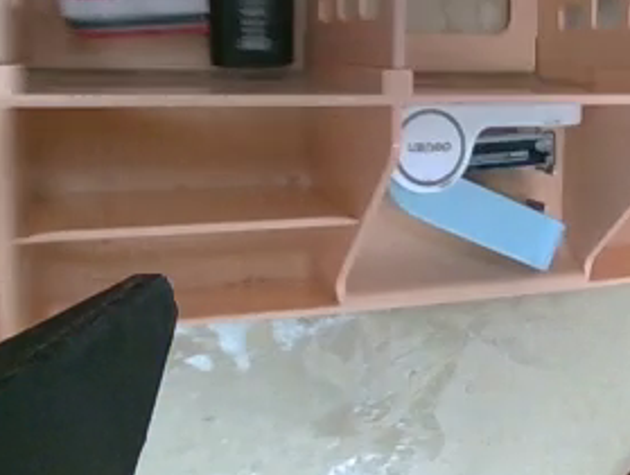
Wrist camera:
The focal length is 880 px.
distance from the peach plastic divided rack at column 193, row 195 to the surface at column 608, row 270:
139mm
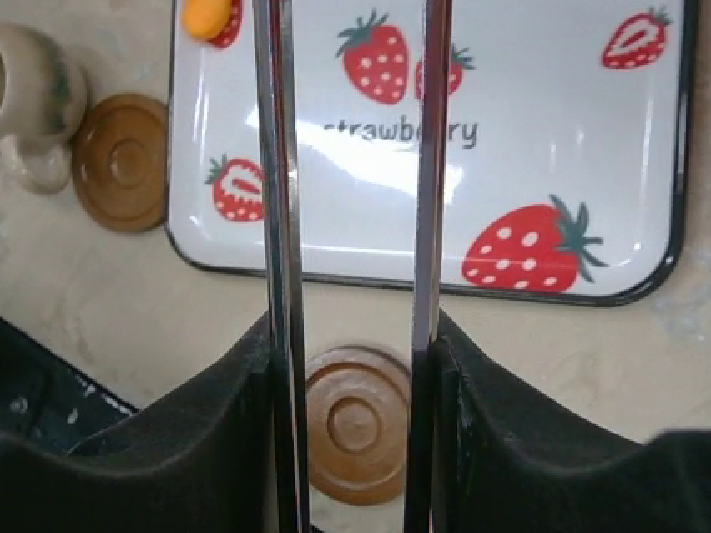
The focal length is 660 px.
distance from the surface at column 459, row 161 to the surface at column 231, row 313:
205mm
